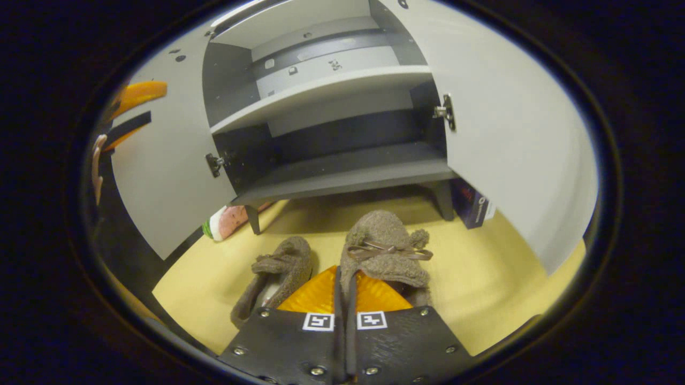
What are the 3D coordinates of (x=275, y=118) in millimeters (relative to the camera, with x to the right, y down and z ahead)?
(-232, -299, 494)

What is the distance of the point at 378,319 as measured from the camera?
0.059 m

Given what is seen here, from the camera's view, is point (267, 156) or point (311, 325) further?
point (267, 156)

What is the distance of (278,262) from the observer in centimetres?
20.8

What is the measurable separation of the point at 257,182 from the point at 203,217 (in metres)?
0.213

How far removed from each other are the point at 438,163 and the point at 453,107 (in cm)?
12.7

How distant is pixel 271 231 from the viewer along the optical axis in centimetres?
41.6

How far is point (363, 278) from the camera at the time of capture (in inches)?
4.66

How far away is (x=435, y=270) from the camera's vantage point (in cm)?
21.0

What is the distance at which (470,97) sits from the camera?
123 mm

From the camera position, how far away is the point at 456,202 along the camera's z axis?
305mm

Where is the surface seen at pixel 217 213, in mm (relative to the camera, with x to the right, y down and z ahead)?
(-356, 53, 388)

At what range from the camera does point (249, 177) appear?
1.396 feet

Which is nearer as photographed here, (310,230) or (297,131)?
(310,230)

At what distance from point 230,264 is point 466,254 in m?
0.486

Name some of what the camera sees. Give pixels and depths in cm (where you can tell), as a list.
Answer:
- open cabinet [342,176]: 32.2 cm
- floor [493,278]

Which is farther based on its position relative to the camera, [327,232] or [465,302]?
[327,232]

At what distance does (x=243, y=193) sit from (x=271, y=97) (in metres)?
0.267
